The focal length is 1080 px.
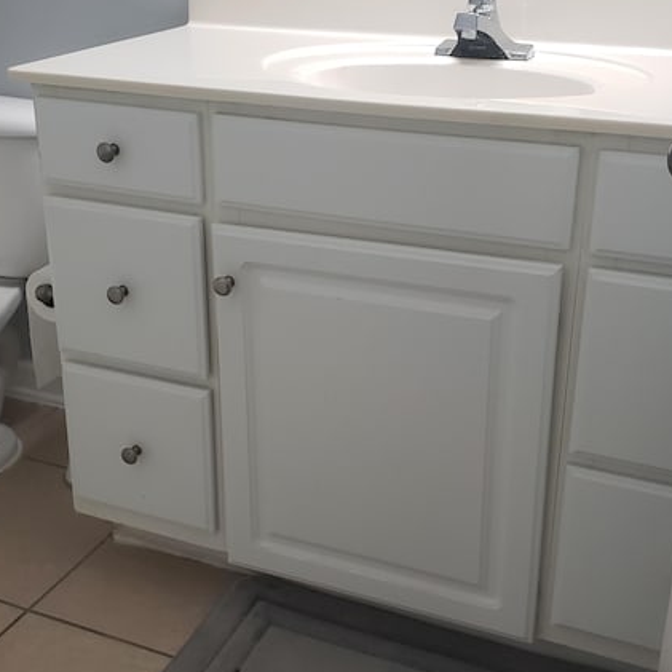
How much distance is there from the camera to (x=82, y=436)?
168 cm

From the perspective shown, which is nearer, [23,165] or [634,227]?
[634,227]

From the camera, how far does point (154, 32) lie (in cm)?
184

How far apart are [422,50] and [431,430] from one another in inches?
23.4

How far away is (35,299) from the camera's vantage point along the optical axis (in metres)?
1.82

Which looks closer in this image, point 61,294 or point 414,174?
point 414,174

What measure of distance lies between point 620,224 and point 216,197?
1.69 feet

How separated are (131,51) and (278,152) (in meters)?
0.38

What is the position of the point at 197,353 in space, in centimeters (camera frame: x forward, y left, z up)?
(153, 20, -2)

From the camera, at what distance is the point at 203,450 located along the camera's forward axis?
5.23ft

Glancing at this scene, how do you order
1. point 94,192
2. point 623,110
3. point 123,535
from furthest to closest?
point 123,535 > point 94,192 > point 623,110

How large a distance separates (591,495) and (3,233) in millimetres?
1153

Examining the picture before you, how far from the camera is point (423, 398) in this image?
1.40 meters

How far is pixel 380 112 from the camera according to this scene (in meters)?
1.27

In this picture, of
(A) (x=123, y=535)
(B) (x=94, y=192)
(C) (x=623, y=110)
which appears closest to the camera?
(C) (x=623, y=110)

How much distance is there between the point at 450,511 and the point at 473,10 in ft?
2.31

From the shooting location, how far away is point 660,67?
148 centimetres

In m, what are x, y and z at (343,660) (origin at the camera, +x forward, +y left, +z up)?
(1.60, -0.01, -0.48)

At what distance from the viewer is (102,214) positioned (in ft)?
4.90

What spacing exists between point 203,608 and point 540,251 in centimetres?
82

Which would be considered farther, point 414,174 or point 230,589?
point 230,589

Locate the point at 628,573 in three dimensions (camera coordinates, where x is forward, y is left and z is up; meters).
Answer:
(1.38, -0.37, -0.30)

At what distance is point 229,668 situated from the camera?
62.3 inches
